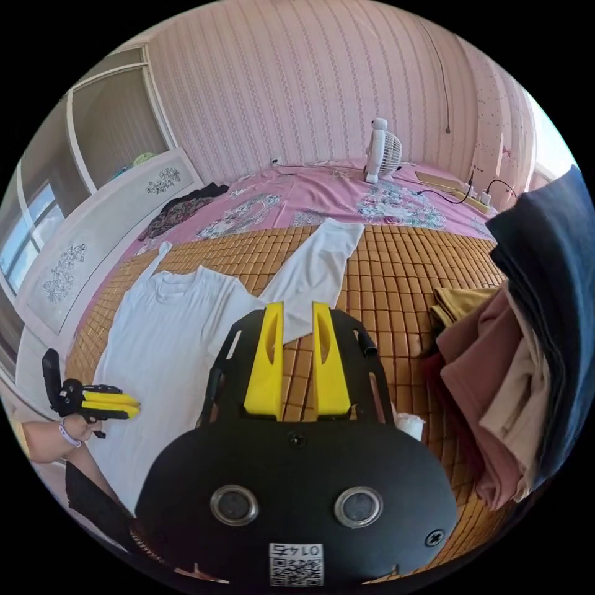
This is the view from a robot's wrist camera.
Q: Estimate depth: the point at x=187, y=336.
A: 29.3cm
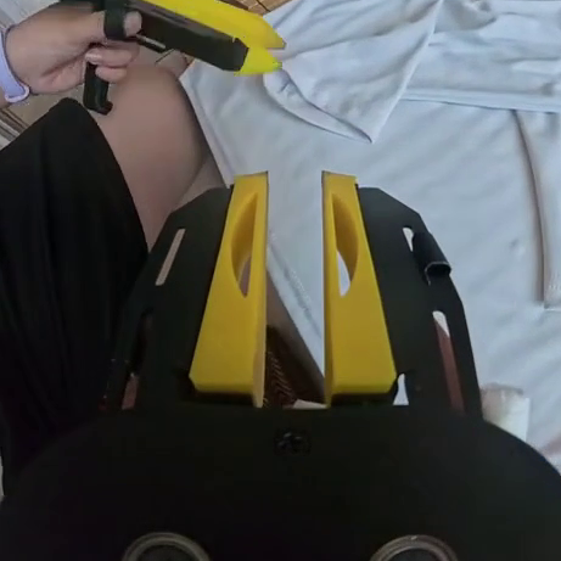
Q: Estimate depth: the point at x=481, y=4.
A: 20.2cm
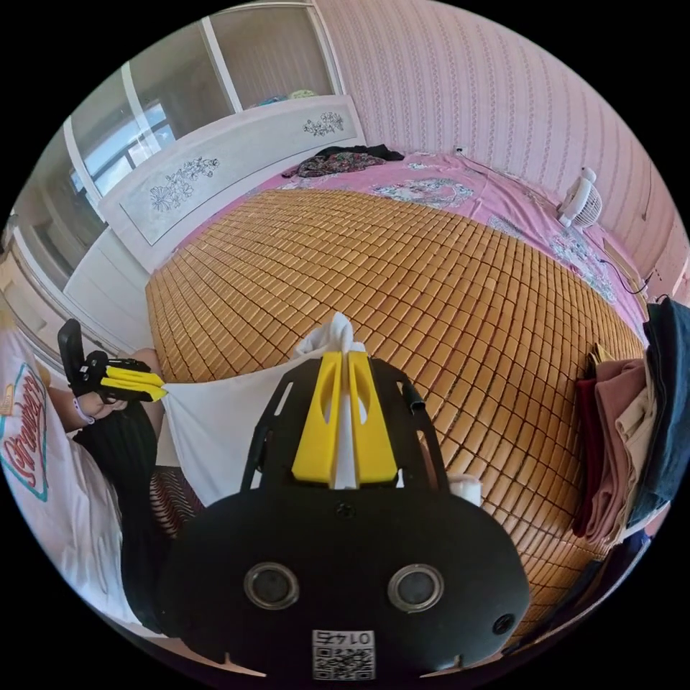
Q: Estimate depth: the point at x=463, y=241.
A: 35.9cm
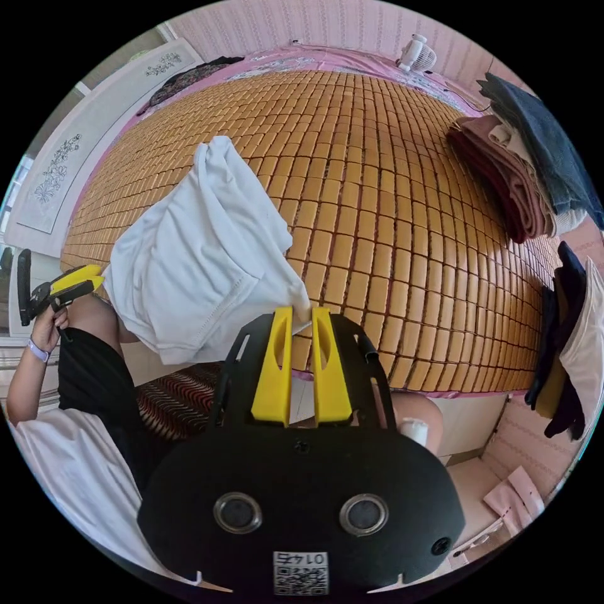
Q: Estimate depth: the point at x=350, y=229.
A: 17.2cm
